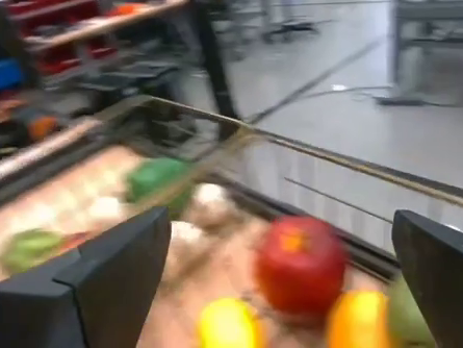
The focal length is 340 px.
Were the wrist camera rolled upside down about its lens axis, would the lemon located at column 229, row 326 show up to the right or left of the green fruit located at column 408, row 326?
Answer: right
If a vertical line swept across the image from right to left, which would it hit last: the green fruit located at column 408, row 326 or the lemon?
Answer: the lemon
